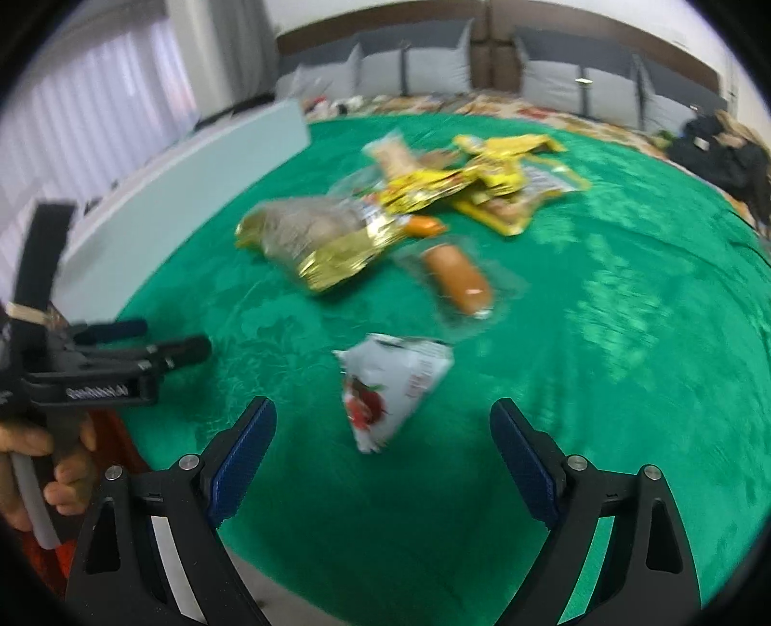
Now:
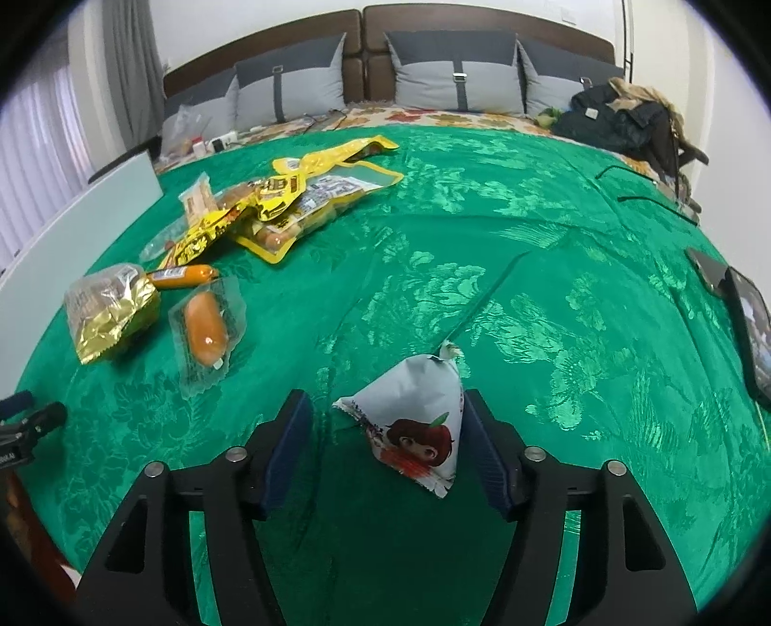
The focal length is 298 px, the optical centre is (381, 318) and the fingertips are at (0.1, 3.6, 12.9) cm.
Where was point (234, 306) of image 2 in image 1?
[485, 264]
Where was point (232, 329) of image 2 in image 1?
[496, 285]
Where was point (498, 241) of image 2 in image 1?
[661, 260]
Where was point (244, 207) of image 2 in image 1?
[472, 176]
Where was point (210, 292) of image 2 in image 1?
[455, 246]
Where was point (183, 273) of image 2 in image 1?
[407, 222]
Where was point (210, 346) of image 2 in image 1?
[479, 297]
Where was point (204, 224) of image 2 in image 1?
[414, 180]
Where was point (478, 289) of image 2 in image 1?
[659, 297]
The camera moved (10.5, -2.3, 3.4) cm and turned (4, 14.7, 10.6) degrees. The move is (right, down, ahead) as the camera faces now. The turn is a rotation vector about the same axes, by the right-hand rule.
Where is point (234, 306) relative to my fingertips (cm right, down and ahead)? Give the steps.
In image 1: (485, 264)
Lens distortion: too large to triangulate
Depth ≈ 16.8 cm
Right of the camera ≈ -9.1 cm
Down from the camera ≈ -0.8 cm
Offset = (right, down, depth) − fingertips = (-9.1, -0.8, 16.8) − (0.1, 3.6, 12.9) = (-9.2, -4.4, 3.9) cm
Between the fingers? no
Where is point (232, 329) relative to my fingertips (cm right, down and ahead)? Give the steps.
In image 1: (496, 285)
Lens distortion: too large to triangulate
Depth ≈ 15.5 cm
Right of the camera ≈ -8.5 cm
Down from the camera ≈ 0.6 cm
Offset = (right, down, depth) − fingertips = (-8.5, 0.6, 15.5) − (0.1, 3.6, 12.9) = (-8.6, -3.0, 2.6) cm
Between the fingers? no
